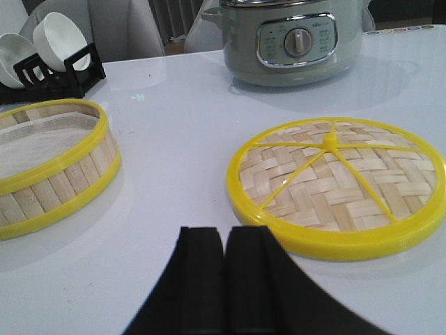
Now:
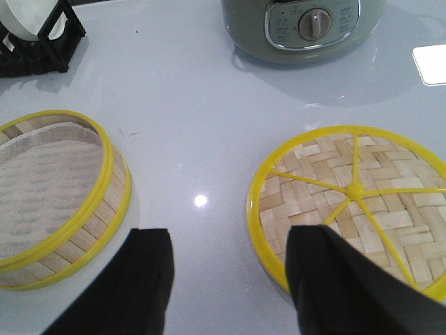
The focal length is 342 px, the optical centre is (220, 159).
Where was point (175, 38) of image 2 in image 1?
[181, 78]
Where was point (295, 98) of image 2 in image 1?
[283, 108]
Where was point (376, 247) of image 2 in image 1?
[350, 184]
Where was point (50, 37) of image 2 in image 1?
[75, 67]
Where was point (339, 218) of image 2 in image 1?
[314, 164]
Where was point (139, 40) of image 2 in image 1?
[150, 80]
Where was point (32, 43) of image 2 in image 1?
[59, 75]
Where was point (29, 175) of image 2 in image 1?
[26, 151]
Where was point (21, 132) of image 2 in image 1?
[29, 119]
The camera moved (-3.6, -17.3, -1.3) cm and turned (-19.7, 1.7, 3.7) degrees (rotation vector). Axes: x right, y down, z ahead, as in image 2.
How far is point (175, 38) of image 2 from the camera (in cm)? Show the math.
In image 1: (181, 78)
Lens distortion: small
Corrected for the turn = (181, 78) rotated by (19.7, -1.7, -3.7) degrees = (153, -60)
Parallax in y = -60 - 38 = -98 px
Pixels from centre = -60 - 159 = -219 px
Depth = (focal length * move down - pixels from centre * move ahead) / parallax = (342 * (-17.3) - (-219) * (-1.3)) / (-98) = (-5916.6 - 284.7) / (-98) = -6201.3 / (-98) = 63.3 cm
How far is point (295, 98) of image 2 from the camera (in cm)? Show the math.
In image 1: (283, 108)
Lens distortion: small
Corrected for the turn = (283, 108) rotated by (19.7, -1.7, -3.7) degrees = (272, -28)
Parallax in y = -28 - 98 = -126 px
Pixels from centre = -28 - 159 = -187 px
Depth = (focal length * move down - pixels from centre * move ahead) / parallax = (342 * (-17.3) - (-187) * (-1.3)) / (-126) = (-5916.6 - 243.1) / (-126) = -6159.7 / (-126) = 48.9 cm
